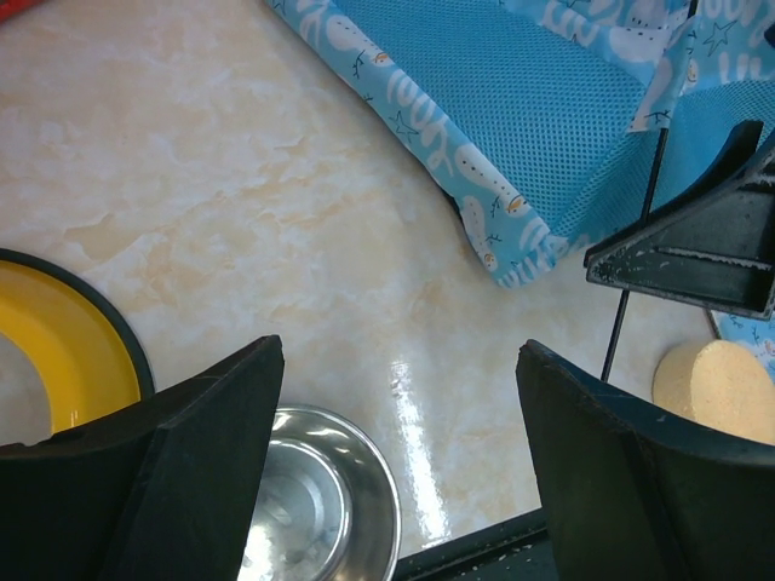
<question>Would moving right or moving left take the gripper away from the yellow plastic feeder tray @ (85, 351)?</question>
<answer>Right</answer>
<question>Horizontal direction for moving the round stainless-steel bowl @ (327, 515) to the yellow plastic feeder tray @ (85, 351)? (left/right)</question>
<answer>Left</answer>
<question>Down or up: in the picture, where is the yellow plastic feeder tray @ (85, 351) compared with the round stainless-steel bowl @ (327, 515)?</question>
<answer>Up</answer>
